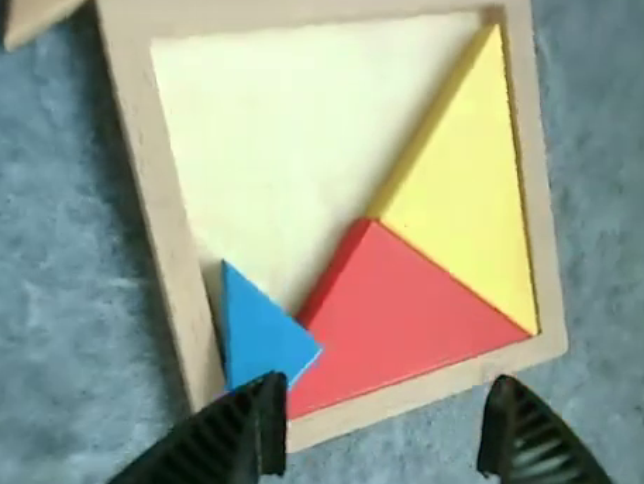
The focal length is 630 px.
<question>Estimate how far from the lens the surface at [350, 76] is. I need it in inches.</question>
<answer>Depth: 7.0 inches.</answer>
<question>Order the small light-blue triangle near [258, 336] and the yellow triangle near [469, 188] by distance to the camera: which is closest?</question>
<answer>The small light-blue triangle is the nearer one.</answer>
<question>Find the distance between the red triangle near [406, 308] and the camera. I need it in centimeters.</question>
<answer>Roughly 18.0 centimeters.</answer>
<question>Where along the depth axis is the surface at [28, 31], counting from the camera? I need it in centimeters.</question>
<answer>Around 13.8 centimeters.</answer>
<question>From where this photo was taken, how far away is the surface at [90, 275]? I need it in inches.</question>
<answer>Maybe 6.1 inches.</answer>
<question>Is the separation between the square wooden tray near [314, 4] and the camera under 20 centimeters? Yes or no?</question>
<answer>yes</answer>
